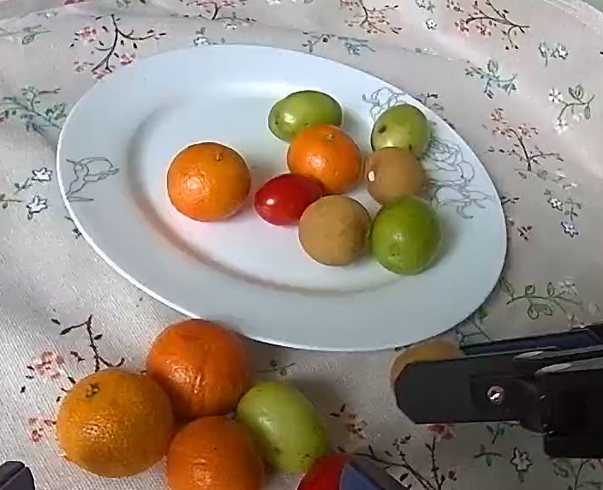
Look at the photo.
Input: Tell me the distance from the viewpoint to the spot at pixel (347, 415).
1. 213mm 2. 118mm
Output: 1.
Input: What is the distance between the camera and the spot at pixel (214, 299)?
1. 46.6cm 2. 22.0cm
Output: 2.
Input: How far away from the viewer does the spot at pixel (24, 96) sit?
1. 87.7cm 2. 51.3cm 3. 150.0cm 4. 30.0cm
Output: 4.
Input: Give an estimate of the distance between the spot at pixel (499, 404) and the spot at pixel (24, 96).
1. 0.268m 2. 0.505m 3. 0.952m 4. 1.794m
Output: 1.
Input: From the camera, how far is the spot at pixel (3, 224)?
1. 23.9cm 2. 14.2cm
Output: 1.
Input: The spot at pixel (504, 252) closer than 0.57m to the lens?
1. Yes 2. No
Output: 1.
